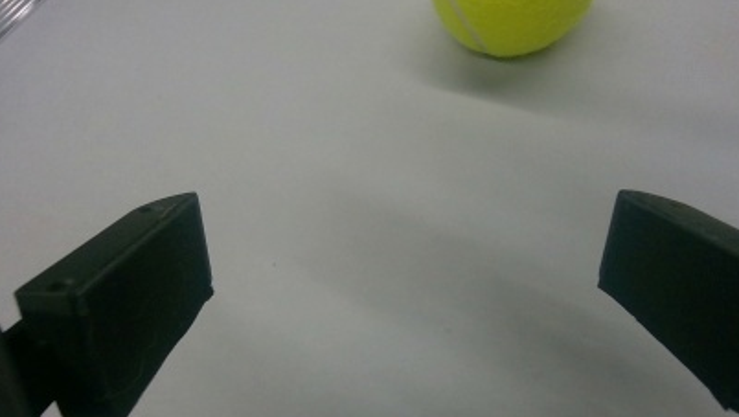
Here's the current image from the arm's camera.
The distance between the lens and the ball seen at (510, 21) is 14.3 centimetres.
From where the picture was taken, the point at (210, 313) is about 15.8 centimetres away.
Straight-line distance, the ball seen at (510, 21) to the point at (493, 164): 5.2 centimetres.
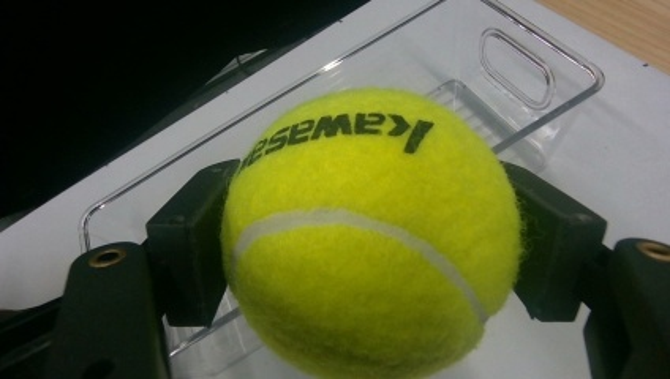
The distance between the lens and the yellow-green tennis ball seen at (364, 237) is 5.8 centimetres.
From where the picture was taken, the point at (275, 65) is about 32.0 centimetres away.
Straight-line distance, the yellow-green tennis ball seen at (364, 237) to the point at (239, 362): 18.9 centimetres.
